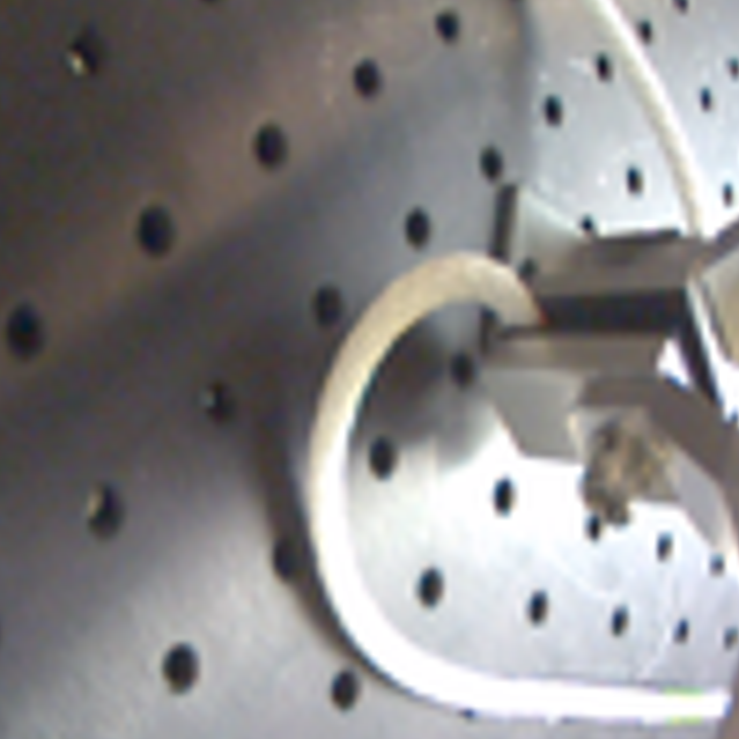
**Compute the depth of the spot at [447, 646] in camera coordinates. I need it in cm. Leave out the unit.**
15.8

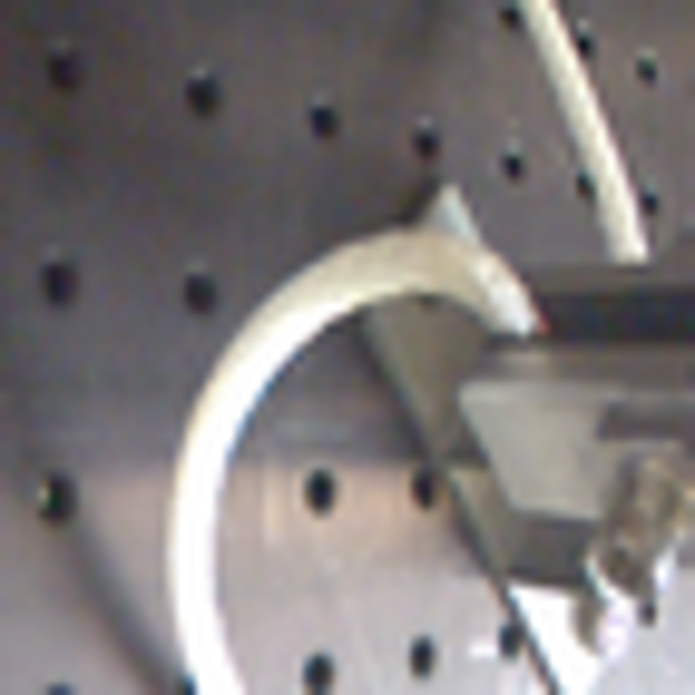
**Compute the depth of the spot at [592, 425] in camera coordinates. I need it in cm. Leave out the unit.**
12.7

